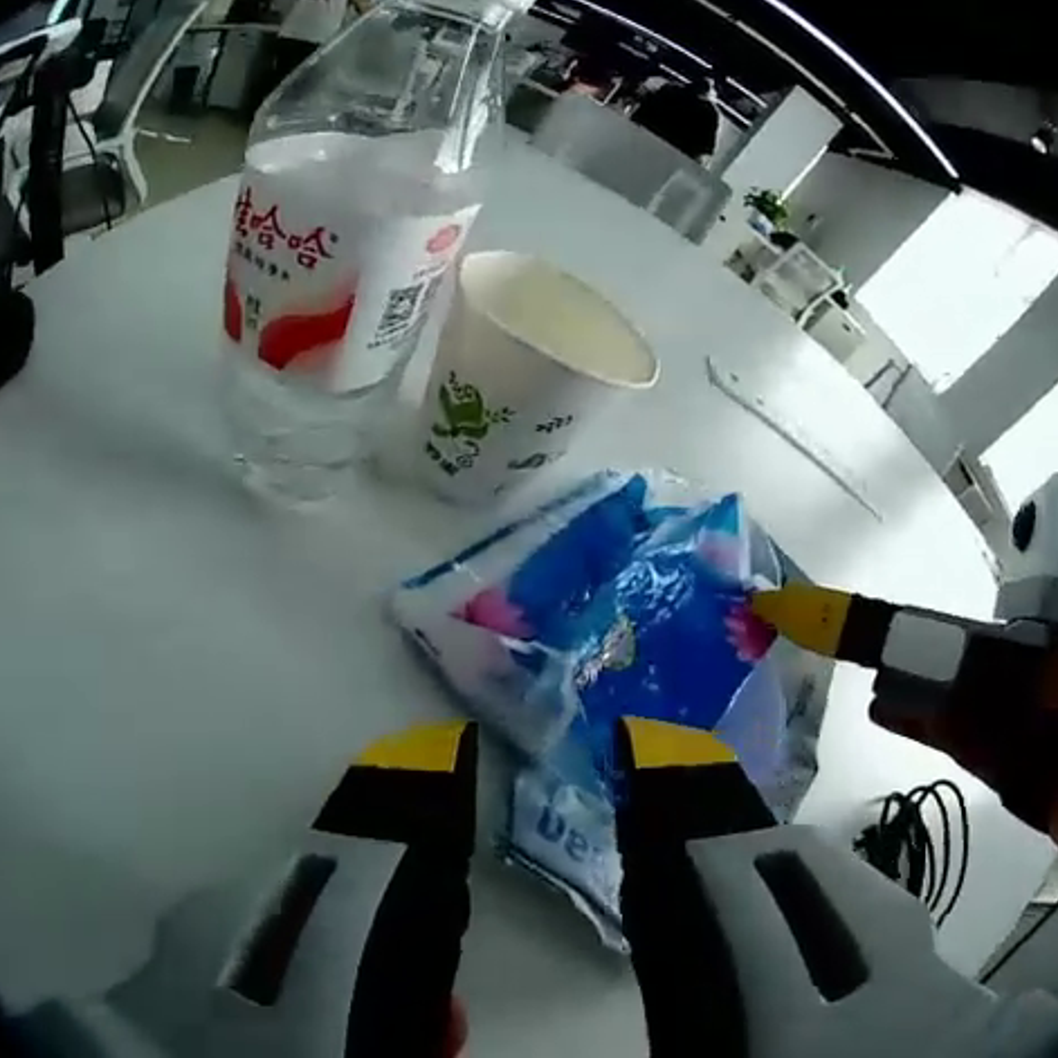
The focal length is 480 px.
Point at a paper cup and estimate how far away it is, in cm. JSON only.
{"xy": [540, 351], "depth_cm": 12.3}
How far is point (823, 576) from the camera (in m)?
0.30
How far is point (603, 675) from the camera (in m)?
0.14
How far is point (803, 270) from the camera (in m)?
2.55
